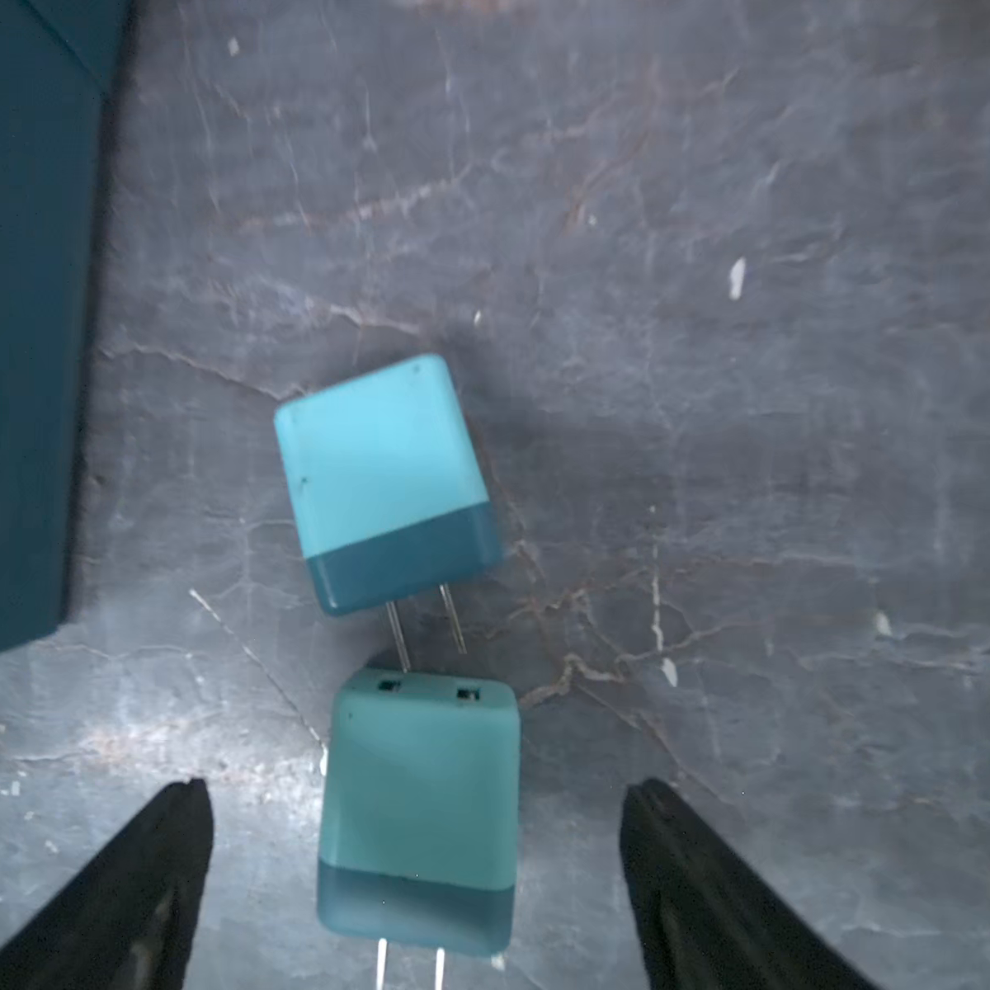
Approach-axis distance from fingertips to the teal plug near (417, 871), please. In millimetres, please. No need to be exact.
The axial distance from the jaws to the teal plug near (417, 871) is 5 millimetres.

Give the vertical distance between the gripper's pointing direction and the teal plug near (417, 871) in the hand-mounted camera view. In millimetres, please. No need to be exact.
In the eye-in-hand camera, the up/down gap between the gripper's aim and the teal plug near (417, 871) is 25 millimetres down.

